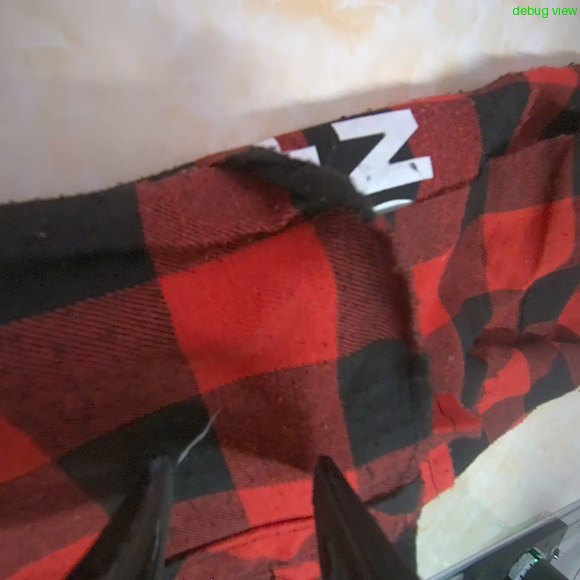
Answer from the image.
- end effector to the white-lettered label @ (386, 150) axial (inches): 2.3
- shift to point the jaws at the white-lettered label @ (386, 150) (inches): right by 2.1; up by 3.1
